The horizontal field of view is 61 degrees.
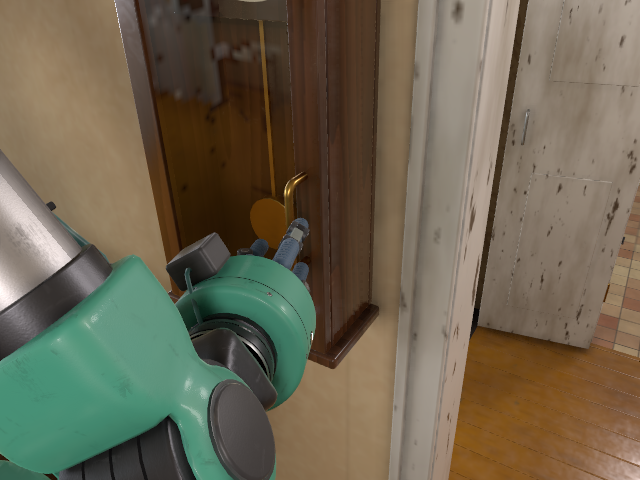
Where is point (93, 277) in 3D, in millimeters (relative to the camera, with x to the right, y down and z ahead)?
(-95, 16, 226)

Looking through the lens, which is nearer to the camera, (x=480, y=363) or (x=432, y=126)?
(x=432, y=126)

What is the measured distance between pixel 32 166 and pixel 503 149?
176.3cm

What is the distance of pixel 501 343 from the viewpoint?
242.6 cm

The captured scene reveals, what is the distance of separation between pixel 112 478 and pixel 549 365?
2.369 meters

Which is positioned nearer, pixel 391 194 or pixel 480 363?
pixel 391 194

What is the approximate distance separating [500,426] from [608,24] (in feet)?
4.778

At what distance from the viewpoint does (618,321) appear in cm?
253.8

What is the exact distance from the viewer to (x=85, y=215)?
44.83 inches

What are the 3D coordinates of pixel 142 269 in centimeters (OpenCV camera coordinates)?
(-8.3, 1.4, 25.3)

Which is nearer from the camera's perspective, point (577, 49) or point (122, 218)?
point (122, 218)

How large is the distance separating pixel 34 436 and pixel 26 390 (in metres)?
0.024

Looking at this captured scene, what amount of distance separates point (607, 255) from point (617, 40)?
2.685ft

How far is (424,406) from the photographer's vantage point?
840 mm

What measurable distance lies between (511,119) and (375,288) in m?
1.469

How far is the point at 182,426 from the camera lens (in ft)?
0.747

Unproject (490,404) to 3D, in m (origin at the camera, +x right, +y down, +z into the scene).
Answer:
(0.672, 0.649, 2.122)

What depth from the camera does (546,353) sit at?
236.4 centimetres

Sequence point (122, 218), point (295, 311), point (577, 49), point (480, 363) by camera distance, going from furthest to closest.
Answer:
point (480, 363) → point (577, 49) → point (122, 218) → point (295, 311)

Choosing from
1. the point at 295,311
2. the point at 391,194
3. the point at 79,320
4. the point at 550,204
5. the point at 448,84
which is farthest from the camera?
the point at 550,204

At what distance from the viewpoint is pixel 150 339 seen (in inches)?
9.21

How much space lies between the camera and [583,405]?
6.907ft

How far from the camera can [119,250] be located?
1129 millimetres
